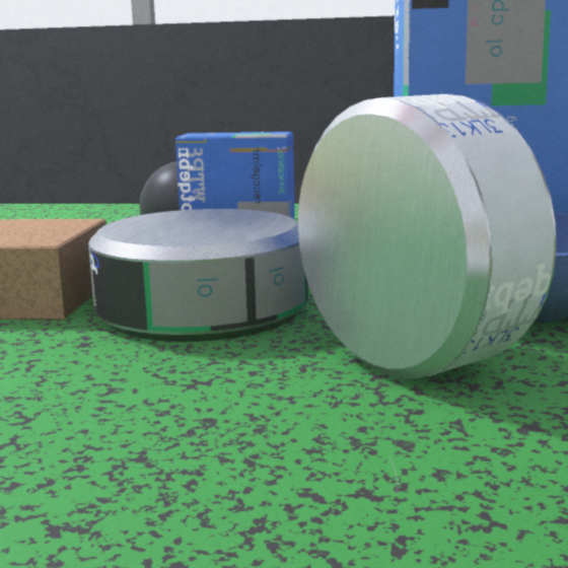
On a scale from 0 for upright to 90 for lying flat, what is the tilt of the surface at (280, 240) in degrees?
About 46°.
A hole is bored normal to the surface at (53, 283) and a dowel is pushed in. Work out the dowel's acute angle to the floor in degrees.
About 0°.
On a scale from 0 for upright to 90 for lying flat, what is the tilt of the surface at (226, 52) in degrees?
About 0°.
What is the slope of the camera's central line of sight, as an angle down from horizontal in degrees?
About 15°.
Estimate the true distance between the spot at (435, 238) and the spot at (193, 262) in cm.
About 9.4 cm.
